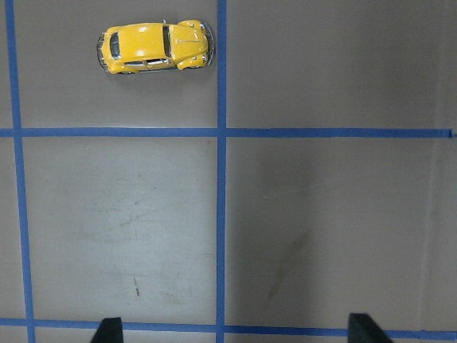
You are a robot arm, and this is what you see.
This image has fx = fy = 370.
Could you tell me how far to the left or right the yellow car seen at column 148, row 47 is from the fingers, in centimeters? 7.0cm to the left
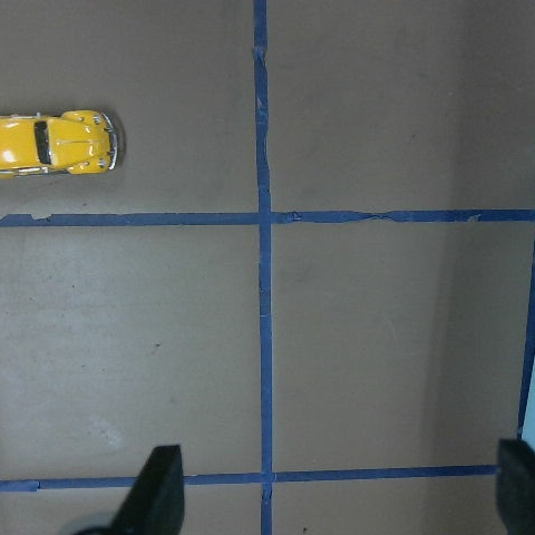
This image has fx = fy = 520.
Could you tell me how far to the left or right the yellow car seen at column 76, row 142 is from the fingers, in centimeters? 18.2cm to the left
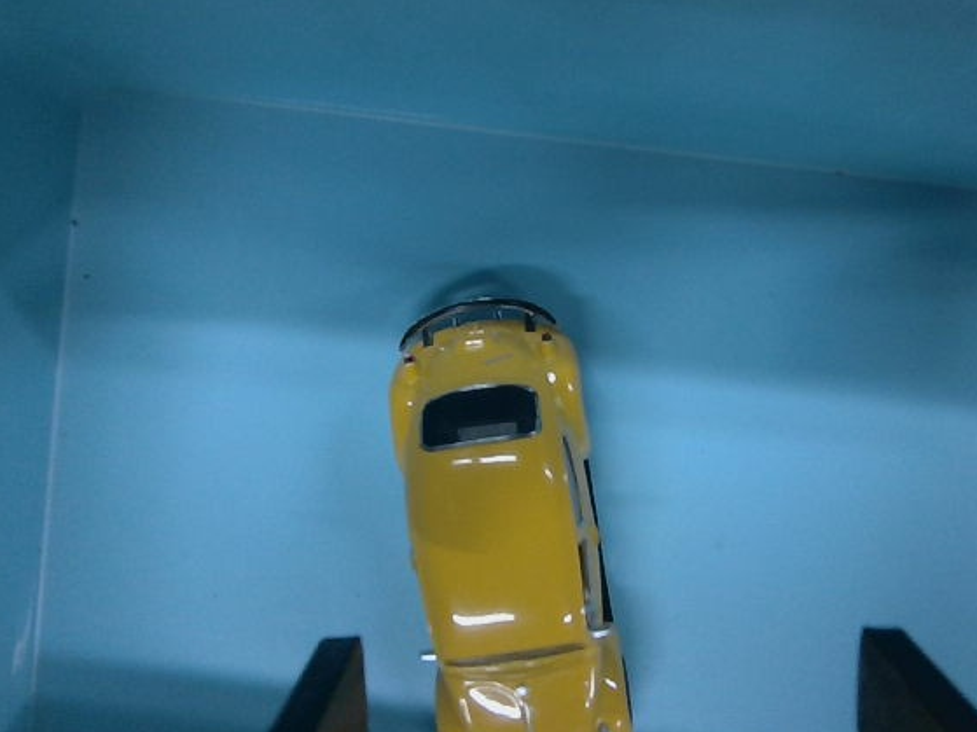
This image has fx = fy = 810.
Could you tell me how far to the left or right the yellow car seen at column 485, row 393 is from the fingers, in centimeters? 2.6cm to the left
